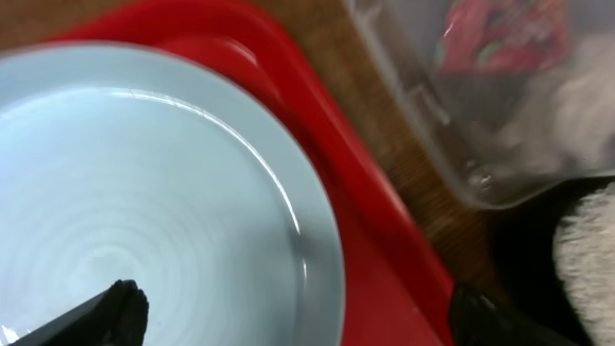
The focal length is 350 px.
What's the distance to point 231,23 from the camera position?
The image puts point 231,23 at a depth of 157 mm.
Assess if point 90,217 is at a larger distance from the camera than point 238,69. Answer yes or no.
no
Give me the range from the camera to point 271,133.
Point 271,133 is at a depth of 140 mm.
